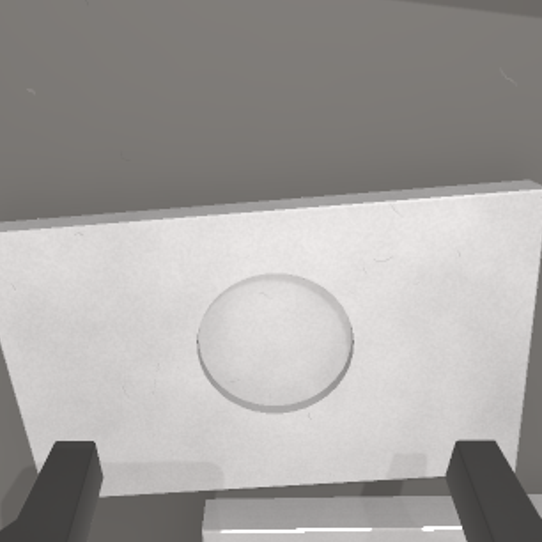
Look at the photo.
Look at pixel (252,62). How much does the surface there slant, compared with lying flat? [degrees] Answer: 0
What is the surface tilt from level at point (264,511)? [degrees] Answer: 90
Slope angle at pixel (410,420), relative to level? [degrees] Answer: 0
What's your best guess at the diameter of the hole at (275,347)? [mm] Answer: 37
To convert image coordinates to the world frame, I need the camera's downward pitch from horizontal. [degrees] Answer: 71
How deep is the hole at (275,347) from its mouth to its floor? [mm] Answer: 4
